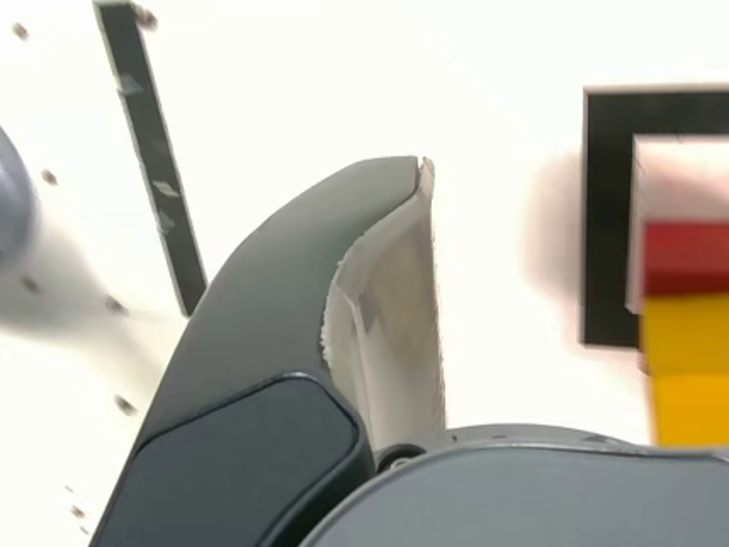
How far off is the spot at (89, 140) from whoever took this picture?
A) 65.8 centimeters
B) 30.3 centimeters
B
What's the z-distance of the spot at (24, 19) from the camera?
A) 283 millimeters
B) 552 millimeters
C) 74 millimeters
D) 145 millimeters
A
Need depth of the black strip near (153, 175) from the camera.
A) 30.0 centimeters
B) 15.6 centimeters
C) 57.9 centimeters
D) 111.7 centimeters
A
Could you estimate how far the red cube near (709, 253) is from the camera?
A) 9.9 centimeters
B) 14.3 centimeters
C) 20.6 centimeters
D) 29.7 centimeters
C
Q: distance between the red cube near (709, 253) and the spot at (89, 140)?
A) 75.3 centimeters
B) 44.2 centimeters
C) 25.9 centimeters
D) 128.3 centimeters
C
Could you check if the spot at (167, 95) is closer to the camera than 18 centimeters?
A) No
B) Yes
A
